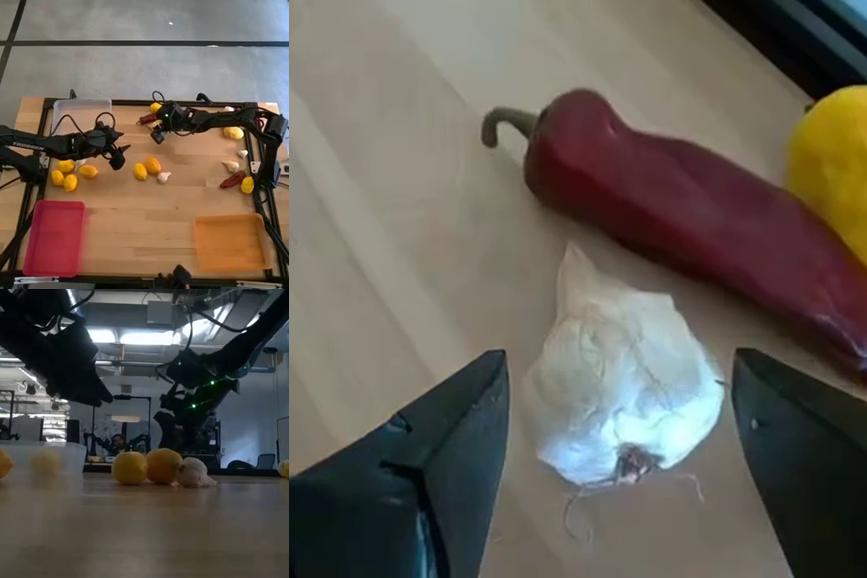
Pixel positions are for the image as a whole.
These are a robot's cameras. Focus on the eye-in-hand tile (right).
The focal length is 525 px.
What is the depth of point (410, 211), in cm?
17.1
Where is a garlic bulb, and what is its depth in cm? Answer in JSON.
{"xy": [621, 385], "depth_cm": 10.9}
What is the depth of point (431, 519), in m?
0.07
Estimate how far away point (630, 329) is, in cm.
11.5
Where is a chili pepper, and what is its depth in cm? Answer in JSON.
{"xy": [715, 225], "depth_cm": 13.4}
